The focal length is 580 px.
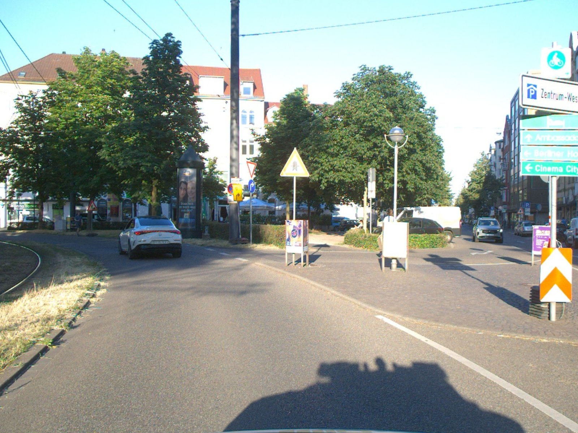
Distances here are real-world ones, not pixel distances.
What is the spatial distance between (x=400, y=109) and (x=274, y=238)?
444 inches

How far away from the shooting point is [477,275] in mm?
15410

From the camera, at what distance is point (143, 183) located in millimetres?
45465

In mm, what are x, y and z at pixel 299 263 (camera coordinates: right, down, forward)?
(332, 1428, 18537)

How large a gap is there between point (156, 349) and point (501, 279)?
10.2 m

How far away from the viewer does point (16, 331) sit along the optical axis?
7729 mm

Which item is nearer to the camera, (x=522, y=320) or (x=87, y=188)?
(x=522, y=320)

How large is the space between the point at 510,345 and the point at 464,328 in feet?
3.06

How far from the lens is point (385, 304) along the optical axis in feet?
32.7

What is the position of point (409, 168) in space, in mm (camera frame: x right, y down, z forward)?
(6670, -2540, 32163)

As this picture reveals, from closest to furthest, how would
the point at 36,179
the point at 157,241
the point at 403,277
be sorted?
the point at 403,277 < the point at 157,241 < the point at 36,179

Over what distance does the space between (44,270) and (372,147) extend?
872 inches

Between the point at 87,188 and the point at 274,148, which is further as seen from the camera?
the point at 87,188

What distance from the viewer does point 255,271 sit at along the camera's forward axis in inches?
635

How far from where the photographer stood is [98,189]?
4437cm

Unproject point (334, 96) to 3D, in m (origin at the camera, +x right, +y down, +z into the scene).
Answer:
(2.75, -6.90, 35.23)

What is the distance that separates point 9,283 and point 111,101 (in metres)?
32.6

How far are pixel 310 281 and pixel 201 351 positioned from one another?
6.70 m

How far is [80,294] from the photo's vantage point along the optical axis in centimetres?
1126

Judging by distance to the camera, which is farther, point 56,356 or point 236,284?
point 236,284

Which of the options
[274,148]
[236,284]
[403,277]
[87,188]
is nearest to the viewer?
[236,284]

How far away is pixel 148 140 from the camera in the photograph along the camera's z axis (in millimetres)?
39858

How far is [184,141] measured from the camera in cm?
3639
